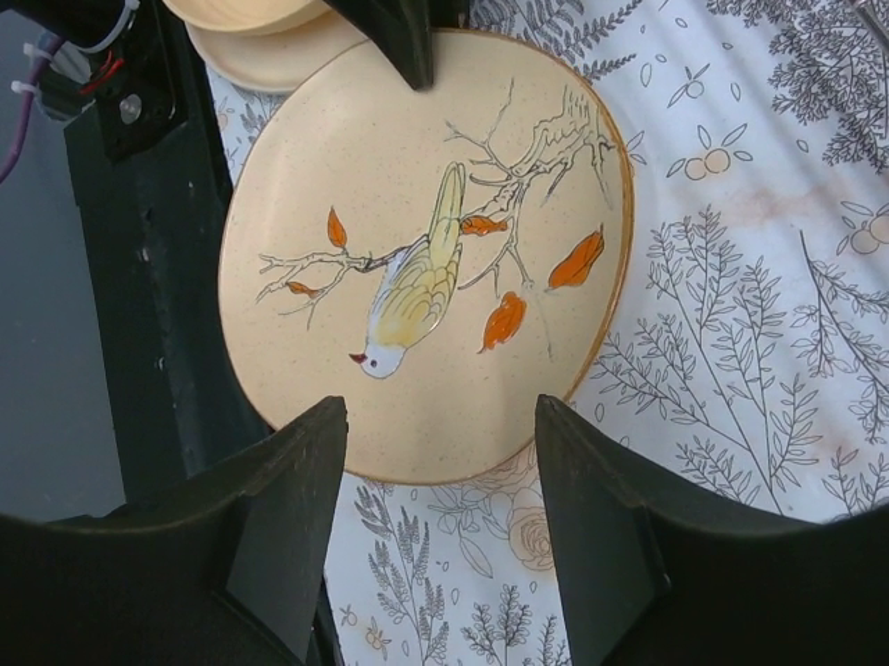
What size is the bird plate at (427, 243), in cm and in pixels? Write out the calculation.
True size ≈ 19.7 cm
Edges: (360, 475), (486, 33)
Size in the image = √((486 - 360)² + (475 - 33)²) = 460 px
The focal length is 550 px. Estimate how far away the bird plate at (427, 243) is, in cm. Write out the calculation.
Depth = focal length · true size / size in the image = 550 · 19.7 / 460 = 23.6 cm
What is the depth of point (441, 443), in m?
0.23
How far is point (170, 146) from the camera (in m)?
0.34
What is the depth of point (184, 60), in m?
0.34
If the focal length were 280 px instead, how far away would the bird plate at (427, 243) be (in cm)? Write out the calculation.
Depth = focal length · true size / size in the image = 280 · 19.7 / 460 = 12.0 cm
